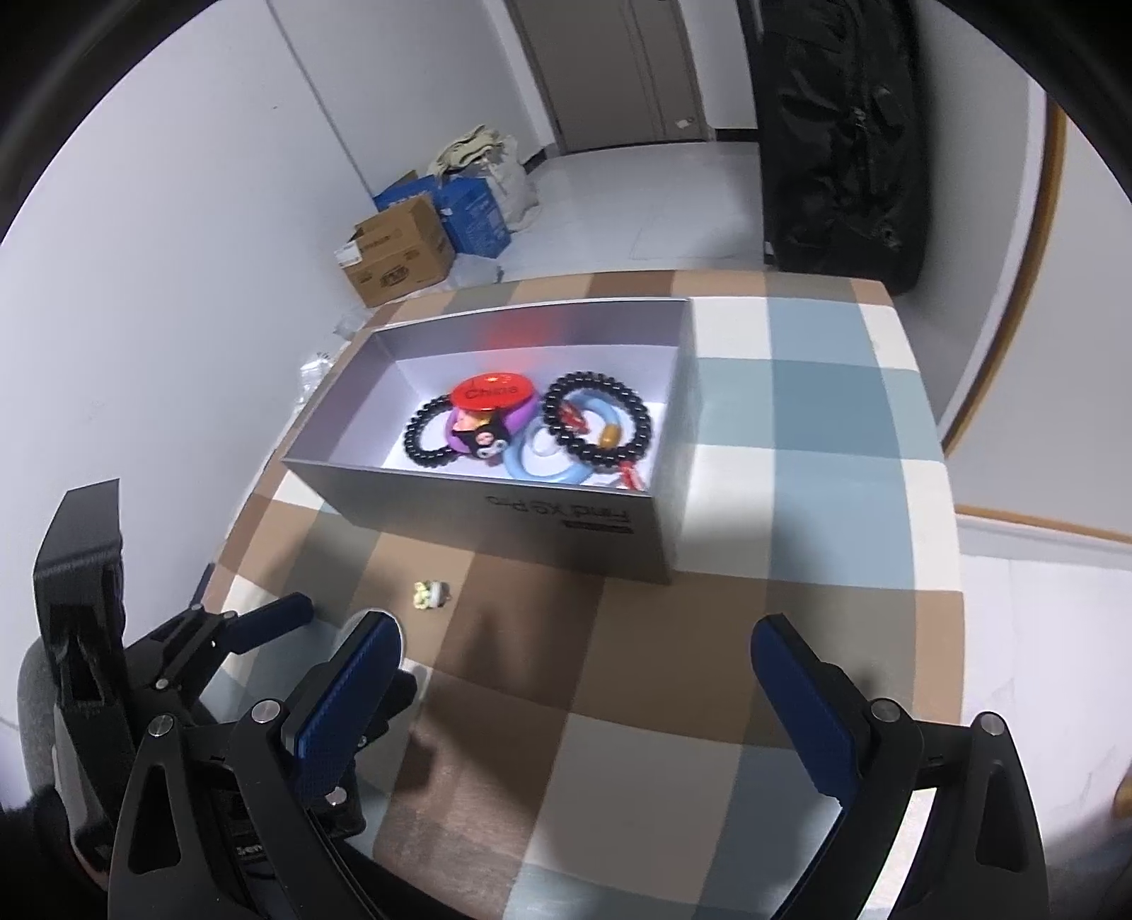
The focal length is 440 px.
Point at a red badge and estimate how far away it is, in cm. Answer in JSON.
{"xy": [493, 391], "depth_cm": 20.6}
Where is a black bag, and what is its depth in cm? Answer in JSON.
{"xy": [819, 167], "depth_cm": 27.0}
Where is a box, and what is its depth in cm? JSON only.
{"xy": [347, 451], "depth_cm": 21.8}
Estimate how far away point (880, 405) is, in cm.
17.7
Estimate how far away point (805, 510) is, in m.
0.16
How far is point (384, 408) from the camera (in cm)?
24.0
